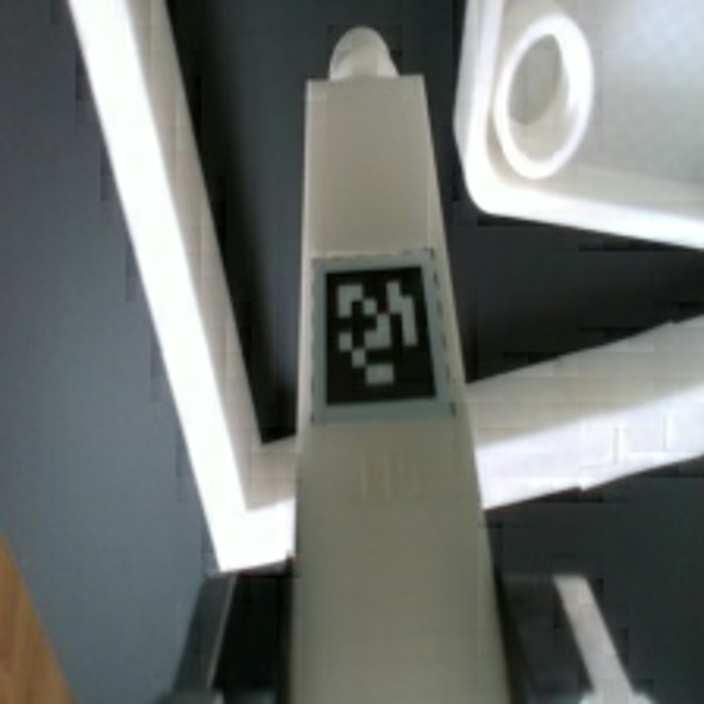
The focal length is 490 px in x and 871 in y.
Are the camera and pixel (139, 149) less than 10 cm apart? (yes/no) no
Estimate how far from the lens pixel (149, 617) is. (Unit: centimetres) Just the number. 30.9
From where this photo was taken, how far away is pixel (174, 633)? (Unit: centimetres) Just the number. 31.2
